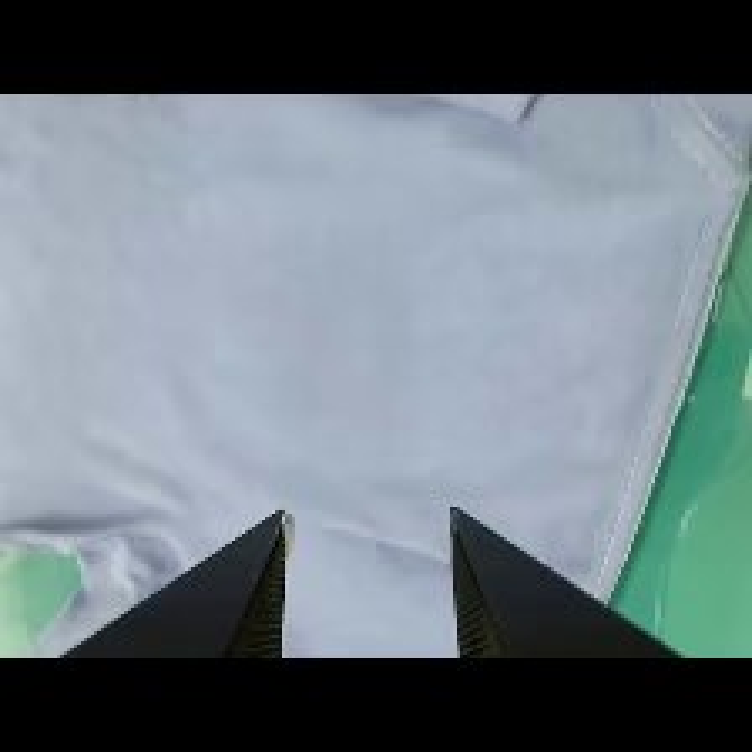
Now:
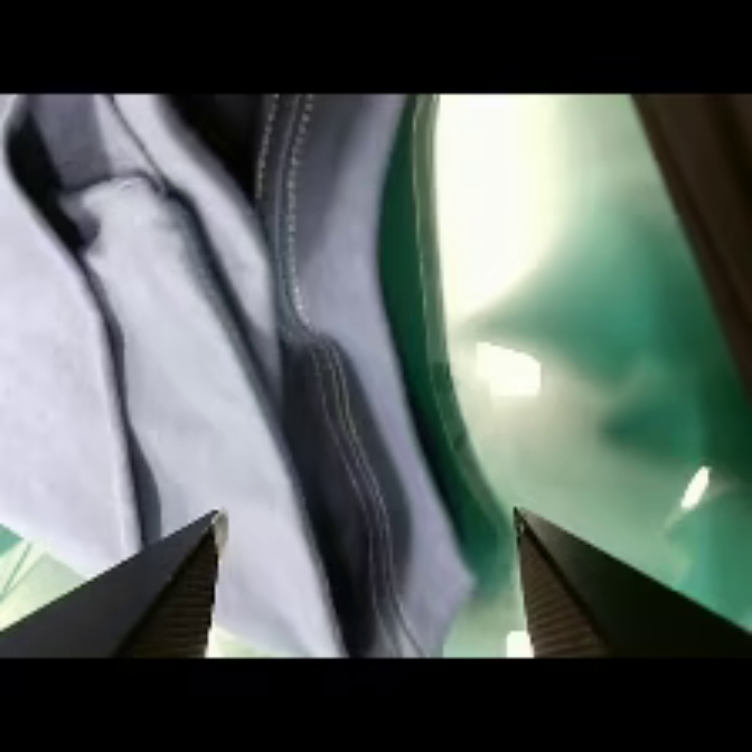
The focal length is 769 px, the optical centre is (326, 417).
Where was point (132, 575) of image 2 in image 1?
on the gripper
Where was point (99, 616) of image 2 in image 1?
on the gripper
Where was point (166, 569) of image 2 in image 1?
on the gripper
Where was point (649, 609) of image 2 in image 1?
on the gripper
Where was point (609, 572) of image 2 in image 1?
on the gripper
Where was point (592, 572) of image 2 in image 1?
on the gripper
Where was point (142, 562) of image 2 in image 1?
on the gripper
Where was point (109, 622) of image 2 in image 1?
on the gripper
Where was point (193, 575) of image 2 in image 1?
on the gripper
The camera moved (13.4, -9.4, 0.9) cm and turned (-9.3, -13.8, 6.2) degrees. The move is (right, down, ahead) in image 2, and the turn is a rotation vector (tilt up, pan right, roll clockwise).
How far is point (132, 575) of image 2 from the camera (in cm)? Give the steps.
In image 1: it moves with the camera, so can't triangulate
Depth ≈ 13.3 cm
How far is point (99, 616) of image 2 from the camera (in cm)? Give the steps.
In image 1: it moves with the camera, so can't triangulate
Depth ≈ 11.6 cm
